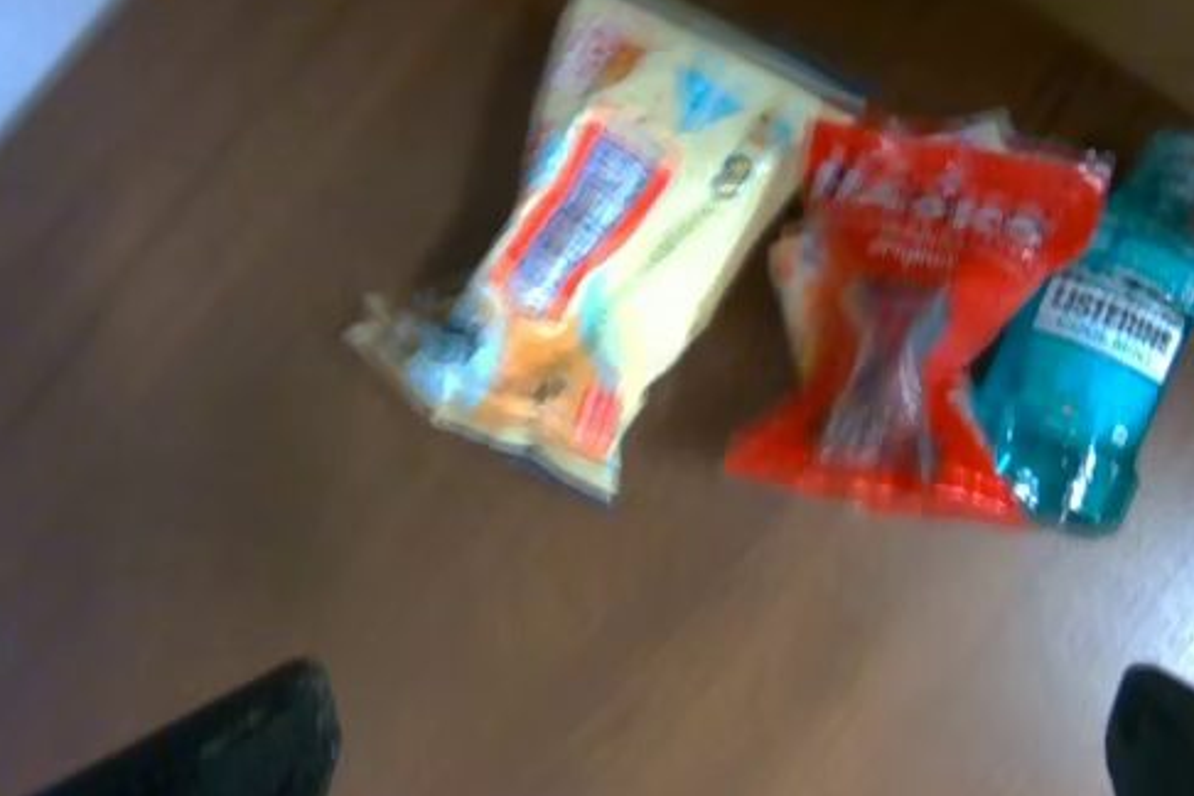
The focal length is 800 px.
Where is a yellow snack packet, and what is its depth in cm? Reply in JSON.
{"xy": [679, 109], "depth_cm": 33.3}
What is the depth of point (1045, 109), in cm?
37.1
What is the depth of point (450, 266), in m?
0.37
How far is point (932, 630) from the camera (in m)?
0.34
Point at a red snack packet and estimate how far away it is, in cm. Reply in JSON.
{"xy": [952, 219], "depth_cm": 29.4}
